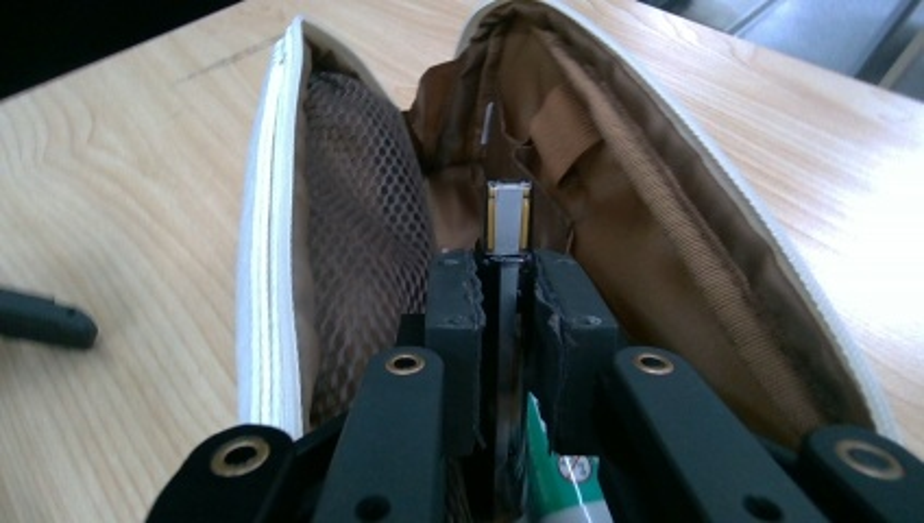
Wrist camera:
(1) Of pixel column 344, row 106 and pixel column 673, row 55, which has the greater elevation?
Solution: Pixel column 344, row 106.
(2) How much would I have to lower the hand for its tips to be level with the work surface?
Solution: About 3.2 inches.
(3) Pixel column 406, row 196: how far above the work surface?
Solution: About 2.4 inches.
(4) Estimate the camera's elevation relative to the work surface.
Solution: About 7.0 inches.
